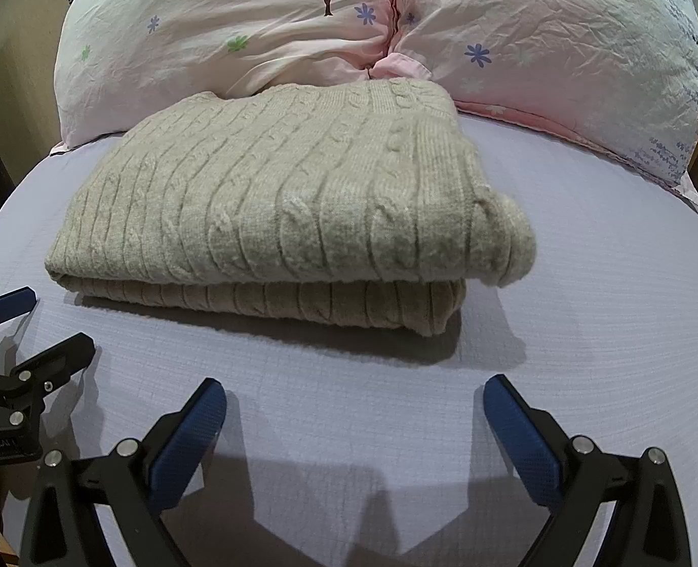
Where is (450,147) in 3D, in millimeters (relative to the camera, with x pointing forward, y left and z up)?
(100, -36, 49)

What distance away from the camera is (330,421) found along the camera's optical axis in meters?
0.104

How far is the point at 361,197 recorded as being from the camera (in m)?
0.092

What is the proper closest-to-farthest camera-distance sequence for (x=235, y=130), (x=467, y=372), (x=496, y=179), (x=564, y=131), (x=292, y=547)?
1. (x=292, y=547)
2. (x=467, y=372)
3. (x=235, y=130)
4. (x=496, y=179)
5. (x=564, y=131)

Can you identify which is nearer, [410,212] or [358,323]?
[410,212]

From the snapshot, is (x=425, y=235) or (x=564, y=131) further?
(x=564, y=131)

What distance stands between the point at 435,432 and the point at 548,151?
284 millimetres

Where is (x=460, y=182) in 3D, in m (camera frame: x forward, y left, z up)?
(0.085, -0.033, 0.030)

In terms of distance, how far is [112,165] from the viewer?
0.135m

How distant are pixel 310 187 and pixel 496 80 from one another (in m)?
0.274

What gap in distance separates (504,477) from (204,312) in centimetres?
14.4

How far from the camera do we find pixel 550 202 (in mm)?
182

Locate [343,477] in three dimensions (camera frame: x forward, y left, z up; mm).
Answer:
(92, 2, -66)

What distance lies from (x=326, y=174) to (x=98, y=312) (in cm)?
14.5

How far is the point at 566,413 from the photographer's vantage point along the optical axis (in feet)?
0.319

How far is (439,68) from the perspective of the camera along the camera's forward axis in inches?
9.86

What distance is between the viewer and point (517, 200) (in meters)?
0.178

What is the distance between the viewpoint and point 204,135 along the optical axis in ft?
0.479

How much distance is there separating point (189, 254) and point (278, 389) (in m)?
0.063

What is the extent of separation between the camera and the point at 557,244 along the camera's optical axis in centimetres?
15.5

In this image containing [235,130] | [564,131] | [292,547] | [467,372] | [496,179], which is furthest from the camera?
[564,131]

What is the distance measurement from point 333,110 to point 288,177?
0.079 meters

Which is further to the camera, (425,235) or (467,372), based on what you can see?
(467,372)
